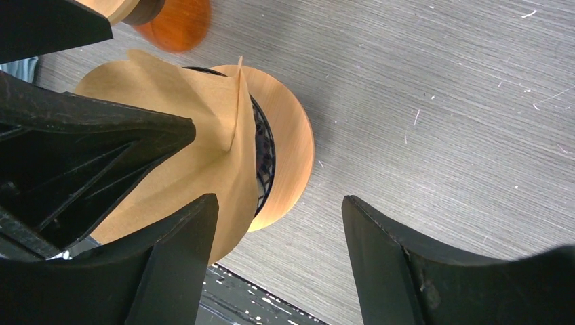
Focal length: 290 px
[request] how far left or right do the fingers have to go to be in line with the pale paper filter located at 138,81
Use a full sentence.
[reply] Measured sideways from the fingers, the position of the pale paper filter located at 138,81 is 7.0 cm left.
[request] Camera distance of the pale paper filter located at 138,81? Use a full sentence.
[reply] The distance between the lens and the pale paper filter located at 138,81 is 14.7 cm.
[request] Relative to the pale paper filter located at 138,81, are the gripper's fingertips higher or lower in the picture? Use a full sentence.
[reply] The gripper's fingertips are lower in the picture.
